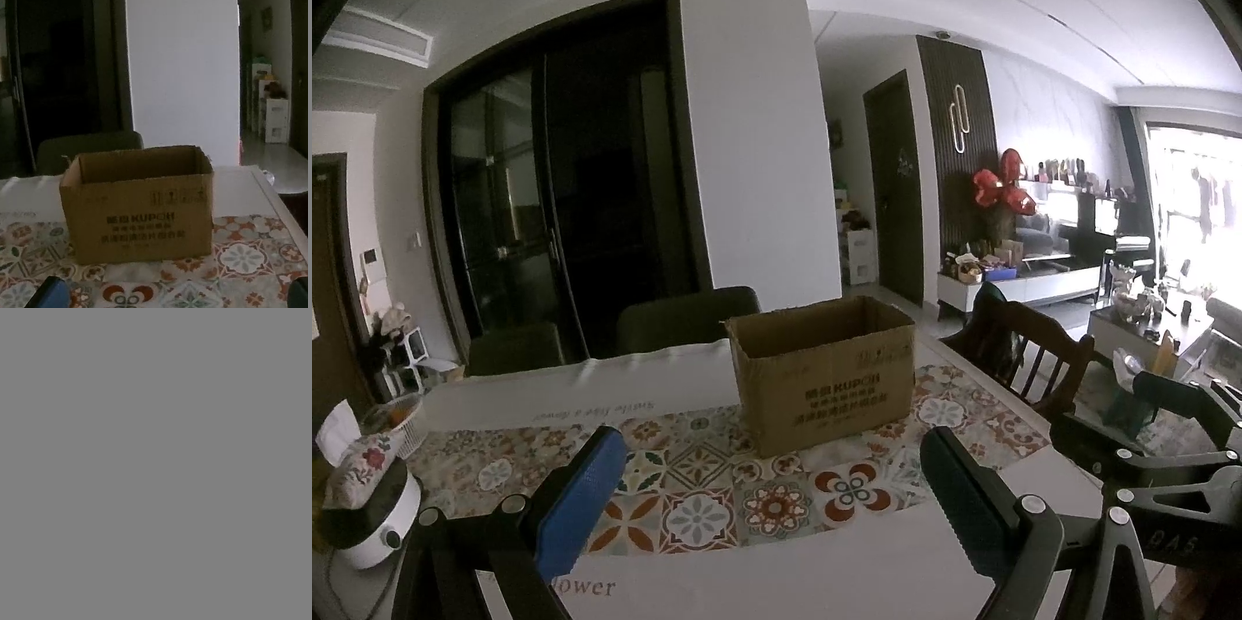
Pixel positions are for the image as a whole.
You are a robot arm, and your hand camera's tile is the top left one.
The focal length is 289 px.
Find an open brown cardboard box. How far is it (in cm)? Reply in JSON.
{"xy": [137, 205], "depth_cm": 41.7}
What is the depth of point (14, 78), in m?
1.49
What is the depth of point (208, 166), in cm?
44.0
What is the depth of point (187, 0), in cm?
125.8
